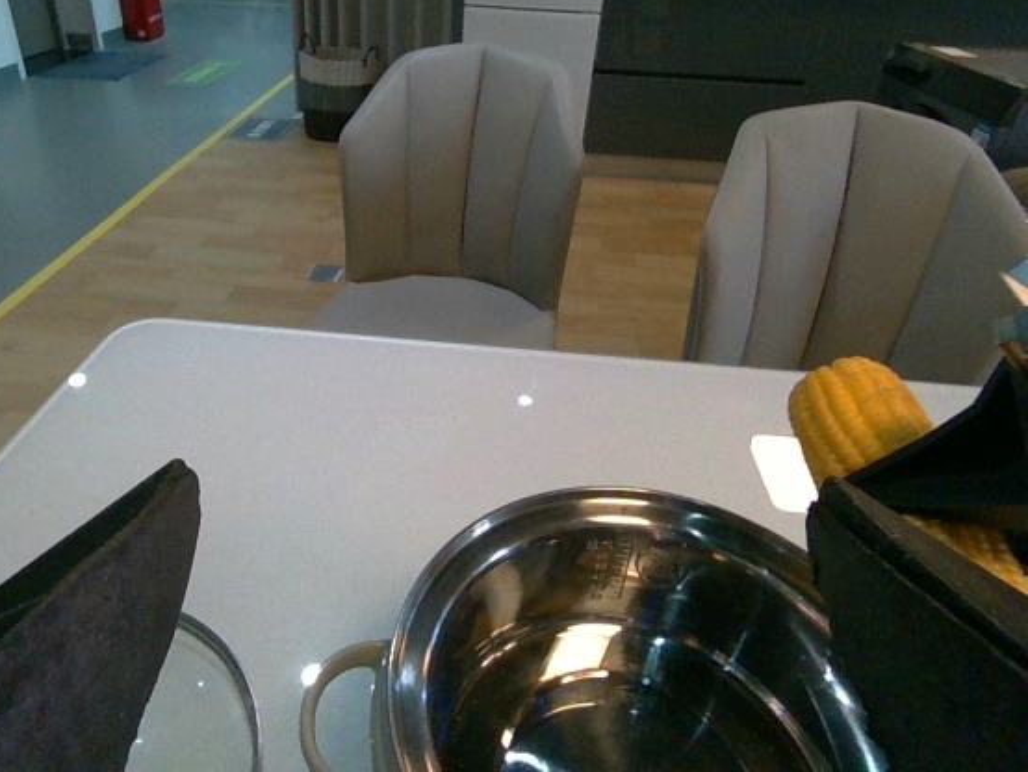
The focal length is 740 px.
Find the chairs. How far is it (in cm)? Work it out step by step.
Position in the image: (461, 177)
Opposite edges: (341, 180), (575, 209)
Span in pixels = sqrt((575 - 341)**2 + (209 - 180)**2) = 236 px
True span ~ 45.5 cm
Depth = focal length * true span / span in pixels = 740 * 45.5 / 236 = 142.7 cm
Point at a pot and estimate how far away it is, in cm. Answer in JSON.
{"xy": [620, 561], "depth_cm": 39.8}
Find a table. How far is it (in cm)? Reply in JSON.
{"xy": [360, 437], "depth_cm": 67.5}
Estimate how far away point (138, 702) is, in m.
0.086
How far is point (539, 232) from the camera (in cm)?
142.1
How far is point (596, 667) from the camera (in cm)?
41.3
